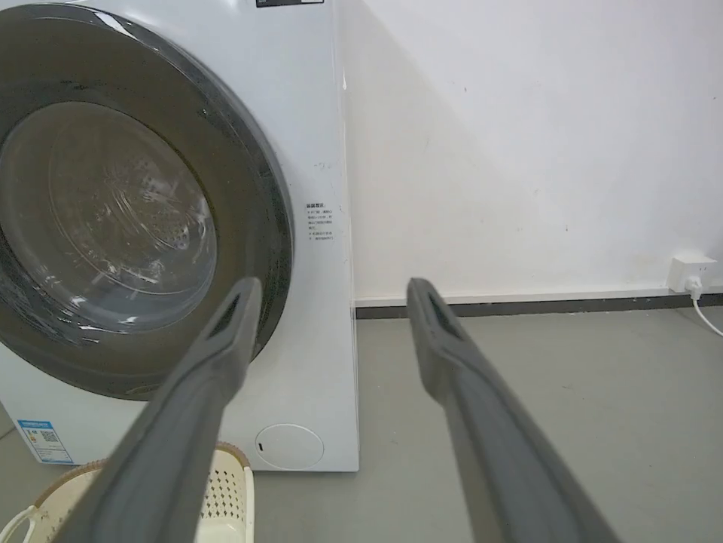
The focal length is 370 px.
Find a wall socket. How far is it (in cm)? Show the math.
Position in the image: (691, 265)
Endpoints: (670, 269), (711, 279)
Size in the image = √((711 - 670)² + (279 - 269)²) = 42 px
Physical size ≈ 10.1 cm
Distance from the camera = focal length · physical size / size in the image = 370 · 10.1 / 42 = 89.0 cm
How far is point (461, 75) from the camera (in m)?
0.809
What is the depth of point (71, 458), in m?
0.665
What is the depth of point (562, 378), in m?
0.815
